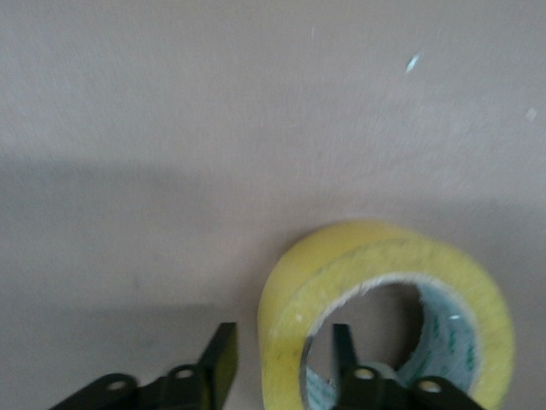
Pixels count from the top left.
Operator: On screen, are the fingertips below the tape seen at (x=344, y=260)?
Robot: yes
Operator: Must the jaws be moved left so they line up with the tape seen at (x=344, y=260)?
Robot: no
